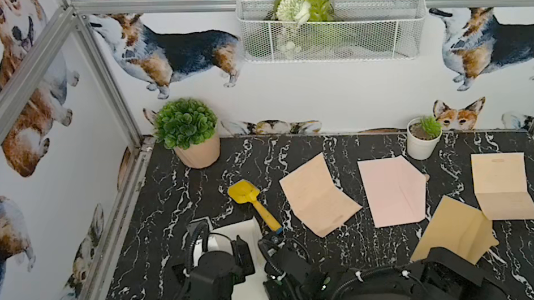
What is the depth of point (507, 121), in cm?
126.9
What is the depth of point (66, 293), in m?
0.93
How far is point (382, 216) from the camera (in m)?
1.06
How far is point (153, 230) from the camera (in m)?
1.04
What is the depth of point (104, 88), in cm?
108.8
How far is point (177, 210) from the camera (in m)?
1.08
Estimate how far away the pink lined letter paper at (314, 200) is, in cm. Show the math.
Endpoints: (295, 215), (333, 186)
Physical size ≈ 13.0 cm
Size in pixels = √((333 - 295)² + (215 - 186)²) = 48 px
Focal length ≈ 420 px
Distance from the camera = focal length × physical size / size in pixels = 420 × 13.0 / 48 = 113.8 cm
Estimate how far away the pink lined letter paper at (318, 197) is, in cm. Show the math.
Endpoints: (296, 168), (340, 226)
Physical size ≈ 18.1 cm
Size in pixels = √((340 - 296)² + (226 - 168)²) = 73 px
Distance from the camera = focal length × physical size / size in pixels = 420 × 18.1 / 73 = 104.1 cm
